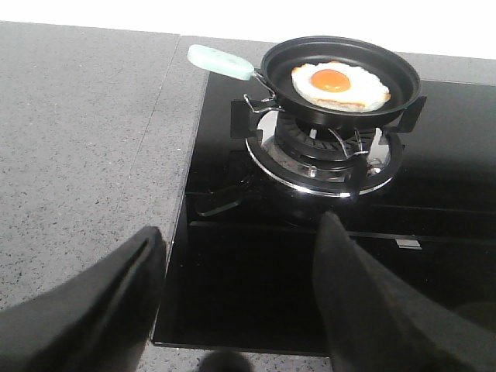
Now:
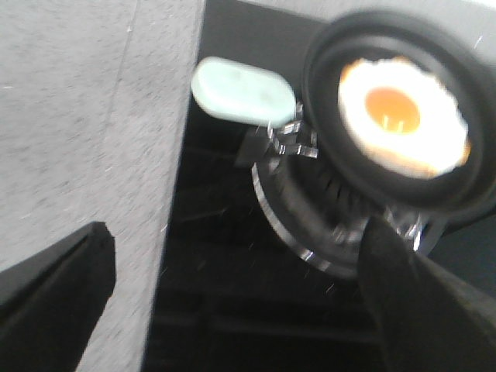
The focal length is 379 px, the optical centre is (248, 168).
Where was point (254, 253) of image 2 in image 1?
[251, 188]
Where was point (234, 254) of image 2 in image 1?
[236, 190]
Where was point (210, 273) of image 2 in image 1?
[219, 200]
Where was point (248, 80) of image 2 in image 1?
[222, 54]
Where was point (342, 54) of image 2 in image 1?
[294, 63]
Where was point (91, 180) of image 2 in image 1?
[136, 158]
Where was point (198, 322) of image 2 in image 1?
[212, 225]
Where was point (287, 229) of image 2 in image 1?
[273, 169]
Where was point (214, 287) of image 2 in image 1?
[222, 207]
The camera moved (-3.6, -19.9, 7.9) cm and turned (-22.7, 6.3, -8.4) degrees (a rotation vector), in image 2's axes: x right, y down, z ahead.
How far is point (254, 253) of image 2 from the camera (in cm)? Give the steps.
Match in image 1: (251, 188)
Lens distortion: small
Corrected for the turn = (251, 188) rotated by (22.7, -6.3, 8.4) degrees = (216, 30)
Parallax in y = 30 - 253 = -223 px
Pixels from centre = 30 - 168 = -138 px
Depth = (focal length · move down - pixels from centre · move ahead) / parallax = (379 · (-19.9) - (-138) · 7.9) / (-223) = (-7542.1 - (-1090.2)) / (-223) = -6451.9 / (-223) = 28.9 cm
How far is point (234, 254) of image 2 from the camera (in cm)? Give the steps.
Match in image 1: (236, 190)
Lens distortion: small
Corrected for the turn = (236, 190) rotated by (22.7, -6.3, 8.4) degrees = (200, 29)
Parallax in y = 29 - 254 = -225 px
Pixels from centre = 29 - 168 = -139 px
Depth = (focal length · move down - pixels from centre · move ahead) / parallax = (379 · (-19.9) - (-139) · 7.9) / (-225) = (-7542.1 - (-1098.1)) / (-225) = -6444 / (-225) = 28.6 cm
